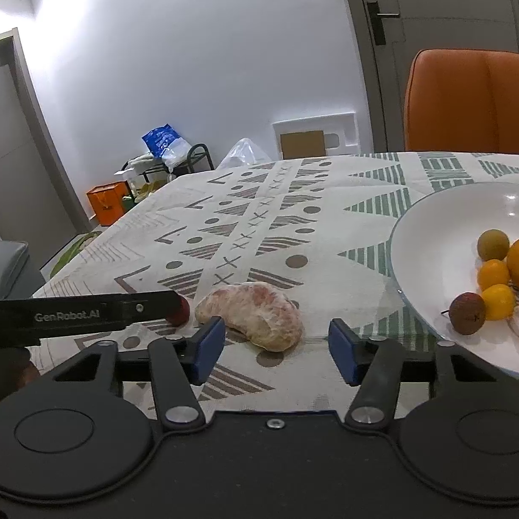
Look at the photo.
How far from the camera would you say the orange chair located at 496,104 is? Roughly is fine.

Roughly 53 centimeters from the viewpoint.

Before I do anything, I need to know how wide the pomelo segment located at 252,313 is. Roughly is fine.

Something like 4 centimeters.

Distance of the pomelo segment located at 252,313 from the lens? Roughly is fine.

22 centimeters, roughly.

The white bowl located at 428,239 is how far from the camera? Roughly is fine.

The white bowl located at 428,239 sits about 23 centimeters away.

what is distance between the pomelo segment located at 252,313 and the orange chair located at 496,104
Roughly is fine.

Approximately 71 centimeters.

